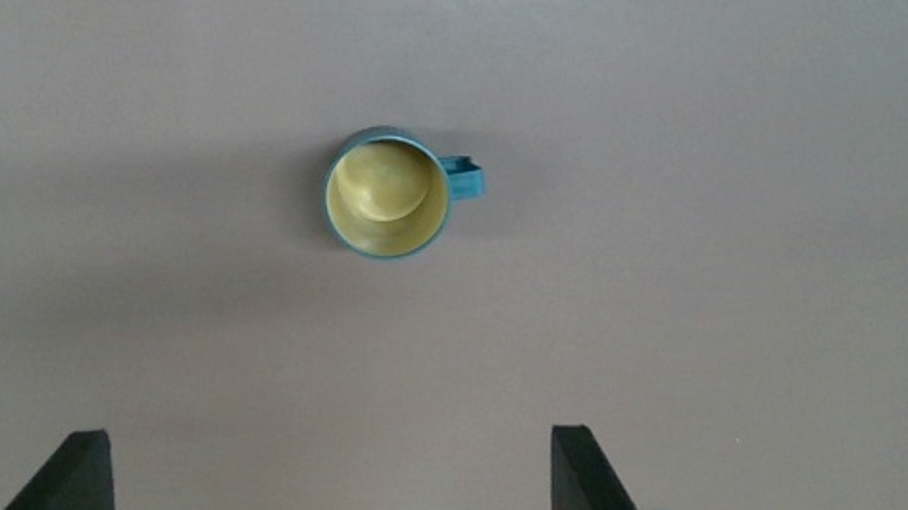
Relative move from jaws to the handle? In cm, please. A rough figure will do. 7 cm right / 2 cm up / 34 cm forward
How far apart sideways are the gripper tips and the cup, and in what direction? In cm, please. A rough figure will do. 2 cm right
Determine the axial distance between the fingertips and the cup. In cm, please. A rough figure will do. approximately 39 cm
